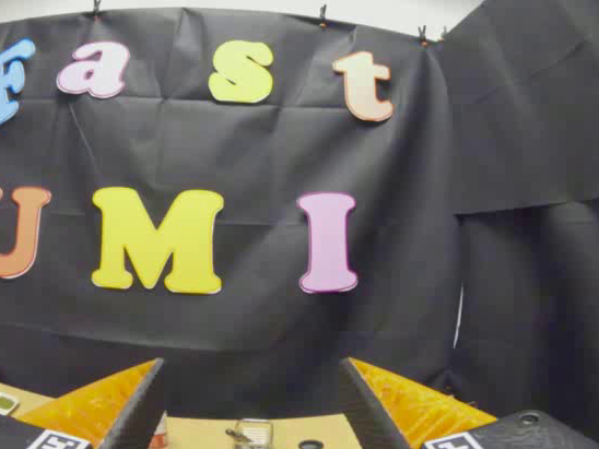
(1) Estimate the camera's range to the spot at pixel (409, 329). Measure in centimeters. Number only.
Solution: 100.7
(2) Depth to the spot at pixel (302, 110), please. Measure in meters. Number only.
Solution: 1.006
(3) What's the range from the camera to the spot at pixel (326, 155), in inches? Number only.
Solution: 39.8
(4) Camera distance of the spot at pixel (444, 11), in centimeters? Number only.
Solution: 115.3
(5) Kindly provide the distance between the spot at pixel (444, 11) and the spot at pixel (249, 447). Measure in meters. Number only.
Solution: 1.816
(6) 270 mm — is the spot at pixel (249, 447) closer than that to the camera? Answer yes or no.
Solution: No.
